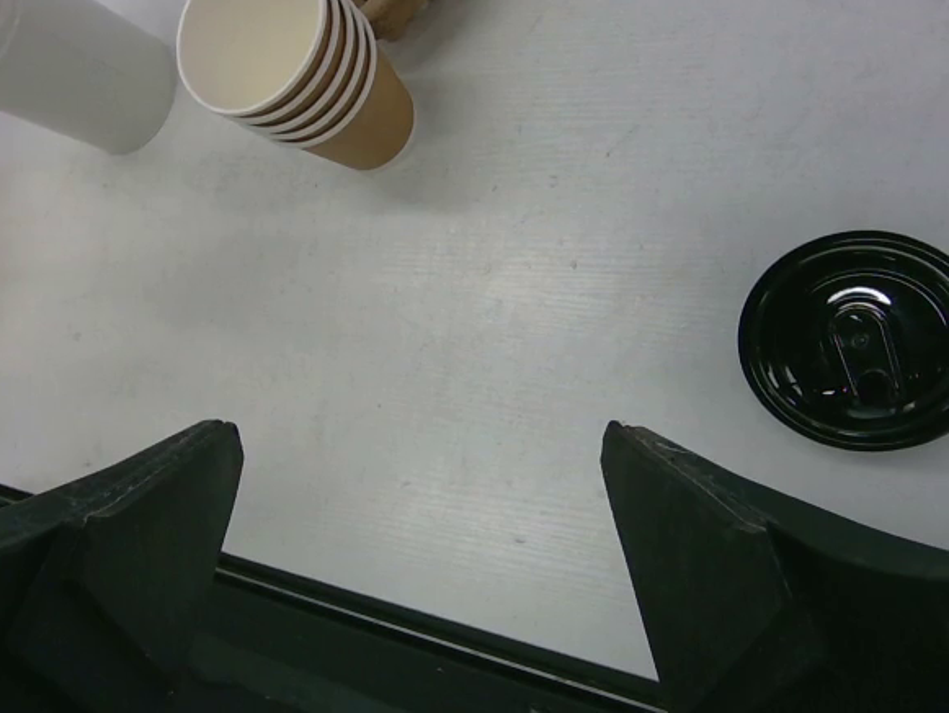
If the black lid at pixel (845, 321) and the kraft cup at pixel (250, 41) traded places, would the black lid at pixel (845, 321) end up to the left or right of the kraft cup at pixel (250, 41)?
left
If a crop box centered on the black lid at pixel (845, 321) were slid until it was centered on the kraft cup at pixel (250, 41), would it slide right or left?
left
